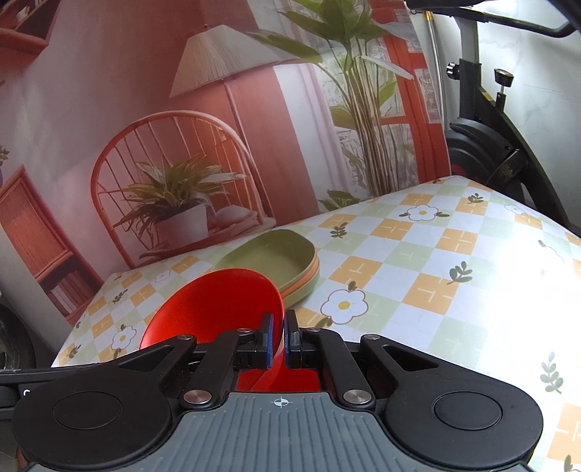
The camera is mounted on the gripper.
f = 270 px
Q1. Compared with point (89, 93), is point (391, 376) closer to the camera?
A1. yes

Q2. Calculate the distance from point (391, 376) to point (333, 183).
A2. about 63.3 cm

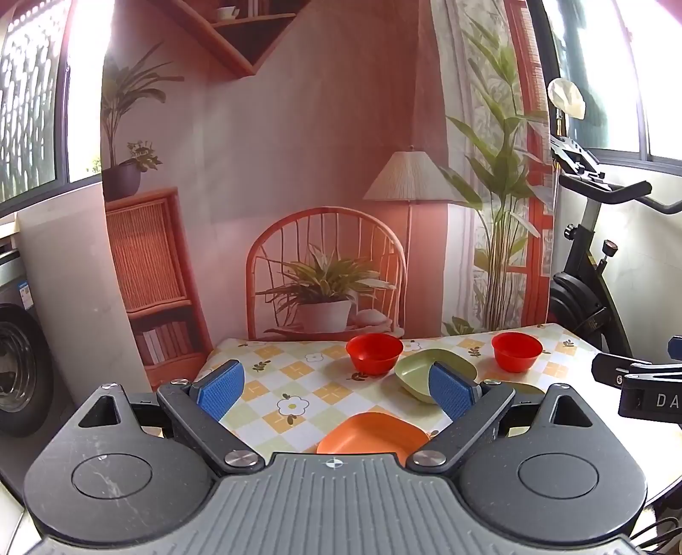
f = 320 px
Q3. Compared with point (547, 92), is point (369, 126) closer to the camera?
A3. yes

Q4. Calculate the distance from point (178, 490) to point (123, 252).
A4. about 82.0 cm

